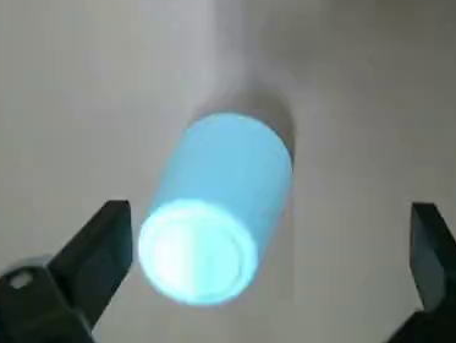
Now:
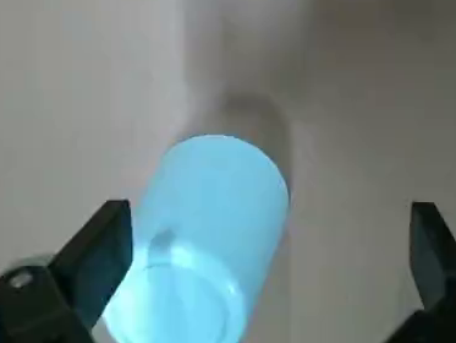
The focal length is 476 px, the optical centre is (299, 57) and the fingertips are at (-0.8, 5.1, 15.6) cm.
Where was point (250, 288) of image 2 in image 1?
[260, 238]
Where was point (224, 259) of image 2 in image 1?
[238, 215]
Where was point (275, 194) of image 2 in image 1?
[281, 164]
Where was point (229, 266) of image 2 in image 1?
[242, 221]
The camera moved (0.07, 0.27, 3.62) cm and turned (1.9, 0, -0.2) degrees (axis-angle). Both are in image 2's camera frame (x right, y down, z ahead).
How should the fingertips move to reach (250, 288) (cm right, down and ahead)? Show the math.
In image 1: (260, 238)
Lens distortion: small
Corrected for the turn = (260, 238) rotated by (-1.9, 0, 0.2) degrees = (259, 256)
Shift in y = 256 - 288 = -32 px
Pixels from centre = 256 - 57 = 199 px
Depth = (focal length * move down - pixels from centre * move ahead) / shift = (476 * 0.27 - 199 * 3.62) / (-32) = (128.52 - 720.38) / (-32) = -591.86 / (-32) = 18.5 cm
Right of the camera = (x - centre x) * depth / focal length = (250 - 299) * 18.5 / 476 = -1.9 cm
Down from the camera = (y - centre y) * depth / focal length = (288 - 57) * 18.5 / 476 = 9.0 cm
From the fingertips = (right, down, depth) - fingertips = (-1.9, 9.0, 18.5) - (-0.8, 5.1, 15.6) = (-1.1, 3.9, 2.9) cm
Is that point where the fingertips would close? no
